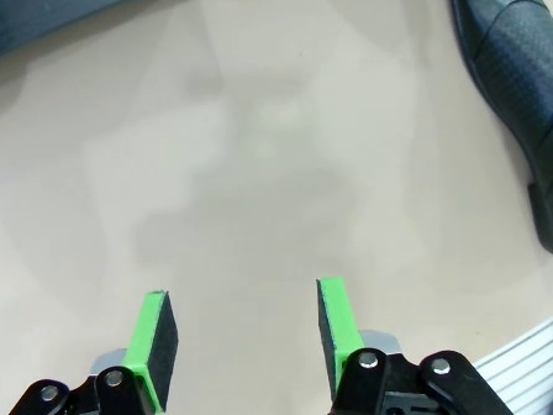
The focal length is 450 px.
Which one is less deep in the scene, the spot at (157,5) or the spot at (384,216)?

the spot at (157,5)

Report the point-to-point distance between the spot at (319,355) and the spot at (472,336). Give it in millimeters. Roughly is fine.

about 135 millimetres

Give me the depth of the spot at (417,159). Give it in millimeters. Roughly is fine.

about 316 millimetres

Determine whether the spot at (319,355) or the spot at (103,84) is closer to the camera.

the spot at (103,84)

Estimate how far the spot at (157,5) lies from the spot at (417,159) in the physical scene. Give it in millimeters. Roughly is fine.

about 215 millimetres

